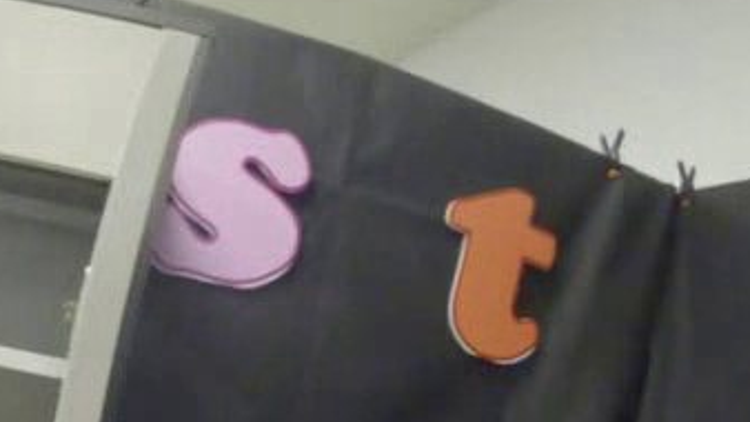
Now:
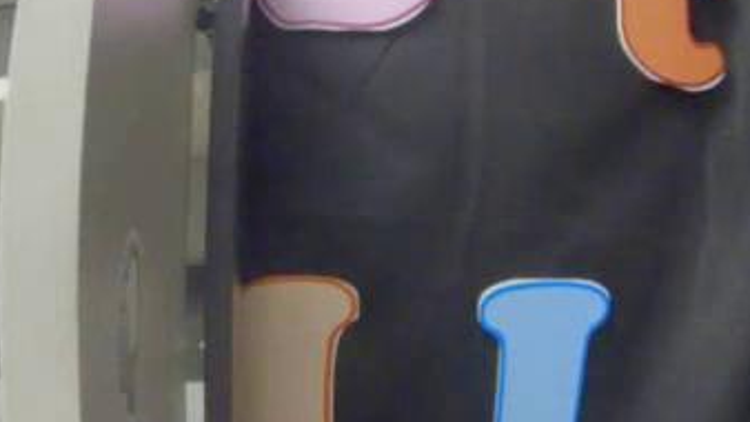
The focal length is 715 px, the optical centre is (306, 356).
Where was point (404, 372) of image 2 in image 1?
out of view
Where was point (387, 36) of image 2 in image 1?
[248, 294]
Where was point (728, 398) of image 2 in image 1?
out of view
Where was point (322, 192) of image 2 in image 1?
out of view
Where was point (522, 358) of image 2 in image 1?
out of view
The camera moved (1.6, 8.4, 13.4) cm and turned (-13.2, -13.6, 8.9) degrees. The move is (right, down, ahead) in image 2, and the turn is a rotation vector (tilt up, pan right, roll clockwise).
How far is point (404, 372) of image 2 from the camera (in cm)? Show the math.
Match in image 1: out of view, so can't triangulate
Depth by eye ≈ 70.5 cm
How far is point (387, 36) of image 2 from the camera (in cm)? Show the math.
Match in image 1: (248, 294)
Lens distortion: too large to triangulate
Depth by eye ≈ 64.2 cm
